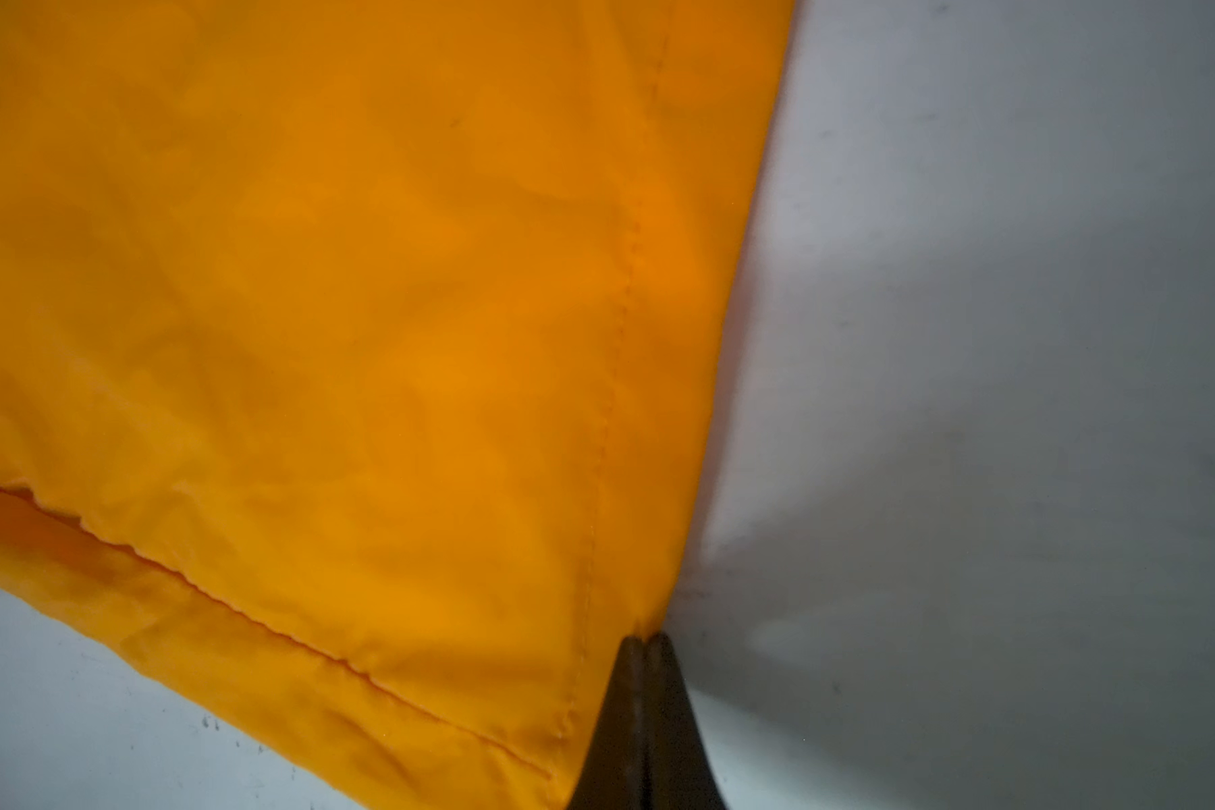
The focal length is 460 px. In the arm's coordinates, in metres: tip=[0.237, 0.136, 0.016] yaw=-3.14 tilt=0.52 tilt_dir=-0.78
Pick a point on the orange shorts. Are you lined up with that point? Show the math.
Orange shorts: at (352, 316)
Spot straight below the gripper: (648, 644)
Offset right in the picture ≈ -0.070 m
Offset up in the picture ≈ 0.066 m
Picture right, in the arm's axes = (cos(yaw), sin(yaw)) = (cos(-3.14), sin(-3.14)) = (-1.000, -0.002)
Picture up, in the arm's axes = (-sin(yaw), cos(yaw)) = (0.002, -1.000)
Move = offset right × picture right + offset up × picture up = -0.070 × (-1.000, -0.002) + 0.066 × (0.002, -1.000) = (0.070, -0.066) m
New position = tip + move = (0.237, 0.136) + (0.070, -0.066) = (0.307, 0.070) m
Length of the move = √(0.070² + (-0.066)²) = 0.096 m
Lined up (within 0.02 m)? 0.096 ≥ 0.02, so no
